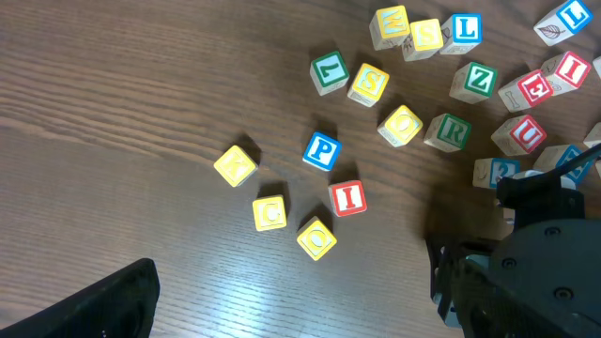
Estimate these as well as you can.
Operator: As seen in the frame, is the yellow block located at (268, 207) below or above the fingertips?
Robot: above
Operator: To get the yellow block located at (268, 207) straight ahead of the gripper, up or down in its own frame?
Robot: down
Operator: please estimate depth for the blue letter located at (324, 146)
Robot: 29.9 cm
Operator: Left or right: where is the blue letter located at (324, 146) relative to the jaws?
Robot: right
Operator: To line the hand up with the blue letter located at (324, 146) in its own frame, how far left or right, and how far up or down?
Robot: 2.2 cm to the right / 4.0 cm down
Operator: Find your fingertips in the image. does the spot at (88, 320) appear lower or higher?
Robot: lower
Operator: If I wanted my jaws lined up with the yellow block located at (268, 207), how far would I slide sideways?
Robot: 3.3 cm to the left
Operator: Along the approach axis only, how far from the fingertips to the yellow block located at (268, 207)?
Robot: 17.9 cm
